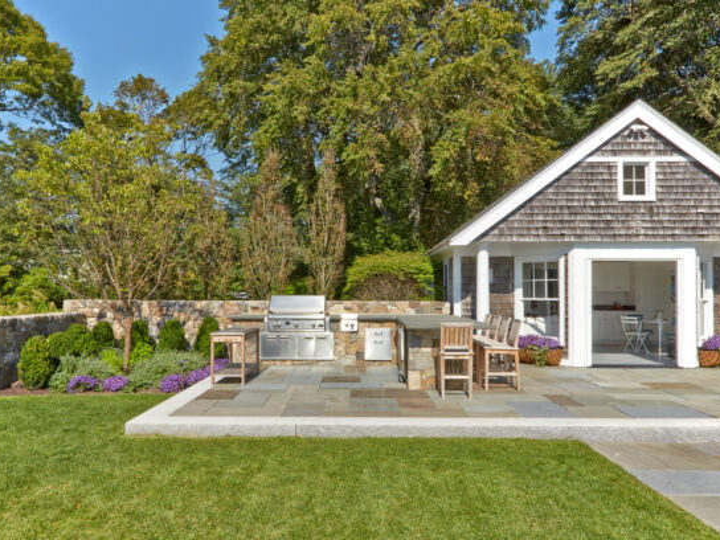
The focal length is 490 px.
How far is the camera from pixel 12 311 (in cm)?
1164

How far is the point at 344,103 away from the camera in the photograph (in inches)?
648

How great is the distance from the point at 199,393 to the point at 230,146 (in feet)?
53.8

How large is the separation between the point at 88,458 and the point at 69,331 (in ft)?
18.3

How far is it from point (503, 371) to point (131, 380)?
6.44 m

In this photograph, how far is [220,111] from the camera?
68.3 ft

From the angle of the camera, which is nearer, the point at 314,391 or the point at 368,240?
the point at 314,391

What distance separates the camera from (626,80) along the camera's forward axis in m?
21.5

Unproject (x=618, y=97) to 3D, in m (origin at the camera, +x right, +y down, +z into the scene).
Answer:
(11.32, -7.57, 21.57)

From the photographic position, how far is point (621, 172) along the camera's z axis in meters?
10.5

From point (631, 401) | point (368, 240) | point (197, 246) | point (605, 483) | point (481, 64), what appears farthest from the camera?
point (368, 240)

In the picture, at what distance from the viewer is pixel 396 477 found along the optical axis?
4.47m

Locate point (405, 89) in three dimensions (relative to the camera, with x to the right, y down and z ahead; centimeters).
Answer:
(155, -615, 1660)

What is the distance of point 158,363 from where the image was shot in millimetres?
9062

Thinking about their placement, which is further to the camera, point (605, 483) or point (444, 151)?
point (444, 151)

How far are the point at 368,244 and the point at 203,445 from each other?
14.4 m

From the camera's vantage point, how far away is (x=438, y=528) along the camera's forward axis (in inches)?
141

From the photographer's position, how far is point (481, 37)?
16962 millimetres

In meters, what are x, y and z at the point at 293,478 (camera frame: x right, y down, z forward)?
(-0.61, 1.91, 4.44)

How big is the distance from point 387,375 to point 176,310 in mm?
6221

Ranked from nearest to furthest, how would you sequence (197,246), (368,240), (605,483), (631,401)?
(605,483) → (631,401) → (197,246) → (368,240)

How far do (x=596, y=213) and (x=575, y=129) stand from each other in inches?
578

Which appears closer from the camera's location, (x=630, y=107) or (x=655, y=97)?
(x=630, y=107)
